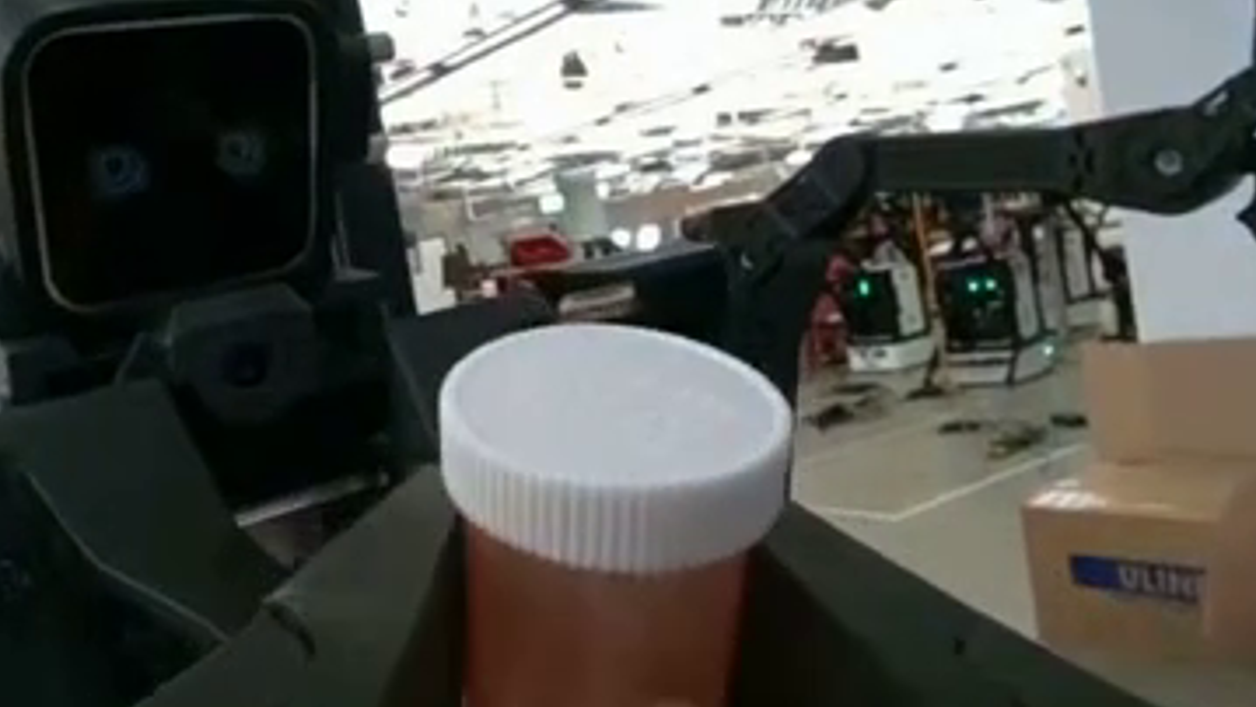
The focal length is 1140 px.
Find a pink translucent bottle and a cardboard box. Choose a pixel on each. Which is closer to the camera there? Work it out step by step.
Pink translucent bottle: pixel (617, 435), depth ≈ 8.8 cm
Cardboard box: pixel (1184, 400), depth ≈ 332.7 cm
Depths: 8.8 < 332.7
Closer: pink translucent bottle
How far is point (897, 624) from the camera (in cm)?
7.4
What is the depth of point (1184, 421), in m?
3.328
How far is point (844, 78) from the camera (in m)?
4.948
